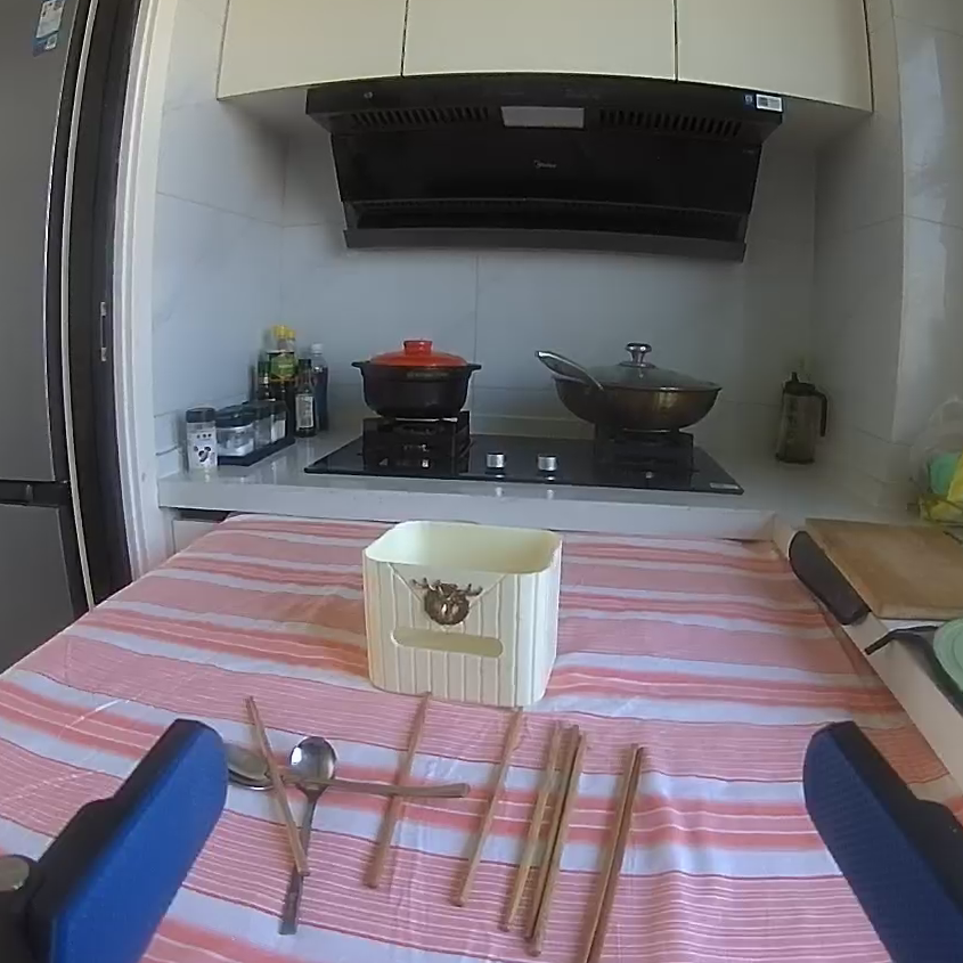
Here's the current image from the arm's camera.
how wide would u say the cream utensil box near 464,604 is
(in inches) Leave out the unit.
6.5
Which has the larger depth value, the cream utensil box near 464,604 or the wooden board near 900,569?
wooden board
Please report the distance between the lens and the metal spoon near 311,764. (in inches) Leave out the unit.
18.5
